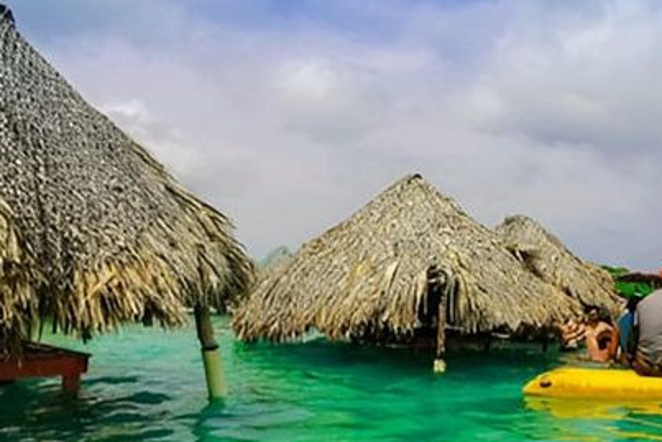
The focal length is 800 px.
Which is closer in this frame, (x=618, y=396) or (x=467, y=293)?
(x=618, y=396)

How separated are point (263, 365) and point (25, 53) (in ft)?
25.2

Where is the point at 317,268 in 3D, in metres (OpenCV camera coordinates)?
(-0.19, 0.76, 12.90)

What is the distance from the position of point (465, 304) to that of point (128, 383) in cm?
461

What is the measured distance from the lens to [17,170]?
17.8ft

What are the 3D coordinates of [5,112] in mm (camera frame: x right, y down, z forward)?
(-2262, -765, 5900)

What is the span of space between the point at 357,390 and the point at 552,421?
315 cm

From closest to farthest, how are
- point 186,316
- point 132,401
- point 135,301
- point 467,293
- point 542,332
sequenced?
point 135,301 → point 186,316 → point 132,401 → point 467,293 → point 542,332

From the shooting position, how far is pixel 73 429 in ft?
24.3

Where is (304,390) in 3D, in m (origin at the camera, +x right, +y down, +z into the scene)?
(-0.31, 2.16, 10.35)

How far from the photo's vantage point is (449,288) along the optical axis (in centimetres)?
1137

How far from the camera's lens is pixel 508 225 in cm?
1902

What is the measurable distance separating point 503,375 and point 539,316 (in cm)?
104

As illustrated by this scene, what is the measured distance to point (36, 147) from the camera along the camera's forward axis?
588 cm

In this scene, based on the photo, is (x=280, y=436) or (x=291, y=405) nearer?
(x=280, y=436)

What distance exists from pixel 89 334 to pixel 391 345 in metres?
9.90

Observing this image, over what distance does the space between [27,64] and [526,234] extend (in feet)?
43.5

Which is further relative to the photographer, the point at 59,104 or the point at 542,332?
the point at 542,332

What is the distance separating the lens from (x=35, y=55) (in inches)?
282

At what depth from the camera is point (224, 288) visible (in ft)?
23.7

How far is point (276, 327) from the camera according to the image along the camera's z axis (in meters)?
12.5

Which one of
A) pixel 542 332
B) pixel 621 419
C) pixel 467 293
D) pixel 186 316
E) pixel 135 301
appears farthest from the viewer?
pixel 542 332

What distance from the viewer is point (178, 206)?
715 centimetres
